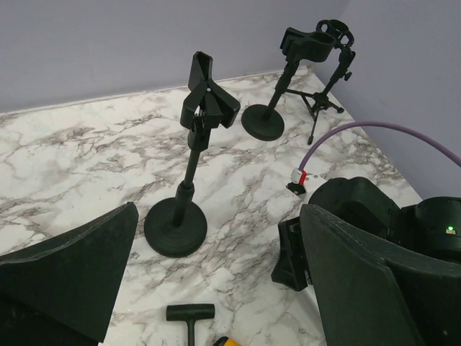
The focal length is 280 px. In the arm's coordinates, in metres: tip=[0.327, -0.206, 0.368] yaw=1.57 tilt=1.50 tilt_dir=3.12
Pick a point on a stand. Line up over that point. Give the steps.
Stand: pixel (175, 225)
Going straight down, the gripper lands at: (167, 316)
Error right in the picture ~ -0.005 m, ignoring height (the point only appears right of the landing spot because of the viewpoint)
Error up in the picture ~ 0.142 m
Picture right, in the arm's axes = (cos(yaw), sin(yaw)) = (cos(1.57), sin(1.57)) = (0.001, 1.000)
Picture up, in the arm's axes = (-sin(yaw), cos(yaw)) = (-1.000, 0.001)
Move = error right * picture right + error up * picture up = -0.005 * (0.001, 1.000) + 0.142 * (-1.000, 0.001) = (-0.142, -0.005) m
Goal = tip + move = (0.327, -0.206) + (-0.142, -0.005) = (0.185, -0.211) m
Distance to move = sqrt((-0.142)**2 + (-0.005)**2) = 0.142 m
Lined up to begin with (within 0.02 m)? 0.142 >= 0.02, so no
